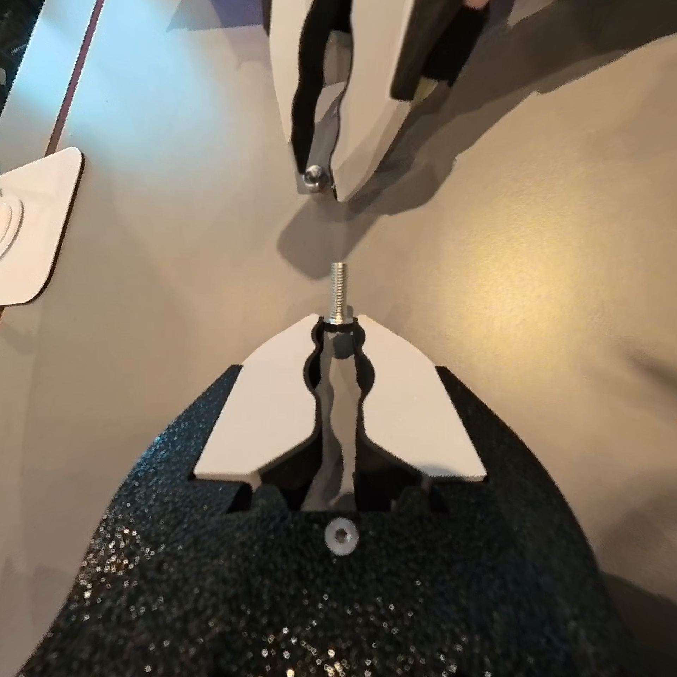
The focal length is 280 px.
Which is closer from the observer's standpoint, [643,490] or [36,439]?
[643,490]

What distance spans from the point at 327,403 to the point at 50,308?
272mm

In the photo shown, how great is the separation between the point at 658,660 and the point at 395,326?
0.138 metres

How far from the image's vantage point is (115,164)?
0.264 meters

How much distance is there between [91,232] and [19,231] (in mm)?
114

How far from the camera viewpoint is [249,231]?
0.189m

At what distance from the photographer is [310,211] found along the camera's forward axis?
175mm

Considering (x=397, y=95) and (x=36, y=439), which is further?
(x=36, y=439)

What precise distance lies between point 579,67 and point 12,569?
0.448 meters

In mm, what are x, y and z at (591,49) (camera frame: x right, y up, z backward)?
(122, 140, -137)

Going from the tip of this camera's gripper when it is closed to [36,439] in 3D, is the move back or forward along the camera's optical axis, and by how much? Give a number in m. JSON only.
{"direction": "forward", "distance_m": 0.072}

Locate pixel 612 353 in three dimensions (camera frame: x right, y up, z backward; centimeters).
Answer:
(10.5, -0.6, -10.9)

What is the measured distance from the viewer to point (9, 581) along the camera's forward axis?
7.55 inches

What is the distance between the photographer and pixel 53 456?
205 mm

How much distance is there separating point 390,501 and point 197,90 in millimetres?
342

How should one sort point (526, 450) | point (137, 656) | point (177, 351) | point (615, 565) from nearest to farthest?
point (137, 656)
point (526, 450)
point (615, 565)
point (177, 351)

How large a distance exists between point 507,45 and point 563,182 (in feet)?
0.299

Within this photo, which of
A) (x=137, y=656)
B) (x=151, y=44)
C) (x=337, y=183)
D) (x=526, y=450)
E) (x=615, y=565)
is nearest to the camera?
(x=137, y=656)

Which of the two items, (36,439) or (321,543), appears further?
(36,439)

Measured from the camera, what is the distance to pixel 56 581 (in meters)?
0.178

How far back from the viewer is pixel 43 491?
20.0 cm

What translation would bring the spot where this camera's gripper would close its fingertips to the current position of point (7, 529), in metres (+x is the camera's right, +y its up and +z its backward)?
(-0.238, -0.146, -0.060)

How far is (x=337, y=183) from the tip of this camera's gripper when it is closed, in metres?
0.072

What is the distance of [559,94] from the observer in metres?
0.138

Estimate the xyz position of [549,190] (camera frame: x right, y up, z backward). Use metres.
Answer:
(0.097, 0.068, -0.130)

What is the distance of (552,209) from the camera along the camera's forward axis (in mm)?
128

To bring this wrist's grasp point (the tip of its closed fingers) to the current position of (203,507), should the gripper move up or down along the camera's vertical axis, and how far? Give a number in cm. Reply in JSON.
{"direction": "down", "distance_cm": 4.3}
